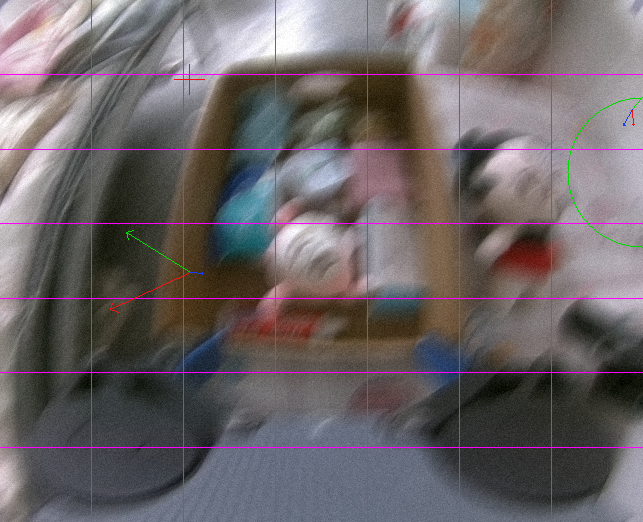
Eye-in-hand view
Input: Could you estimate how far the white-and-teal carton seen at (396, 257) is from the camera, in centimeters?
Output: 33.5 centimeters
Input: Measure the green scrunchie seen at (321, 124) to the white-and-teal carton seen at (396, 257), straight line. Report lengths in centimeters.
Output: 21.7 centimeters
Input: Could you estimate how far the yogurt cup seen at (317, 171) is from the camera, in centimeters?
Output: 34.7 centimeters
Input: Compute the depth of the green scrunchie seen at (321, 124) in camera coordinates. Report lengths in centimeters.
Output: 39.4 centimeters
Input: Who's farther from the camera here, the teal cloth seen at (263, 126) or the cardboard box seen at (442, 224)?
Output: the teal cloth
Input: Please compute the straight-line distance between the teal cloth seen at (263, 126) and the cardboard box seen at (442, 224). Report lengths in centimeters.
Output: 27.0 centimeters
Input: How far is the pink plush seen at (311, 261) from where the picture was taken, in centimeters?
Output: 30.3 centimeters
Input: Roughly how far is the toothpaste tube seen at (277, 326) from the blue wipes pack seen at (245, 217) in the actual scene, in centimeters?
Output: 13.3 centimeters
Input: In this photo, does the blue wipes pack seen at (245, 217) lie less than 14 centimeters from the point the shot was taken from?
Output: no
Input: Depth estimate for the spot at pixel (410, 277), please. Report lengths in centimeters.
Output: 32.9 centimeters
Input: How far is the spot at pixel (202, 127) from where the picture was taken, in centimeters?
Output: 31.7 centimeters
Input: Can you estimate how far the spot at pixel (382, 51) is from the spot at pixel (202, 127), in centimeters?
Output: 114.8 centimeters
